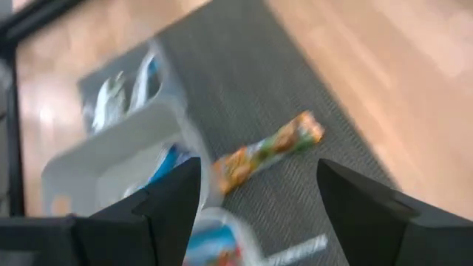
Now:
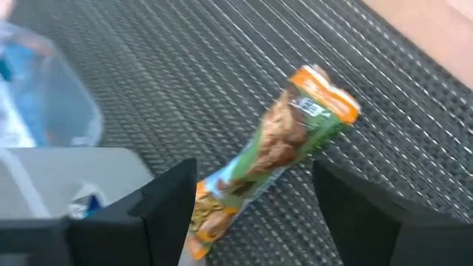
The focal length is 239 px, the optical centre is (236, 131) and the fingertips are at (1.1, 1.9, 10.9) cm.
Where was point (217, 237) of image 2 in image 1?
[239, 182]
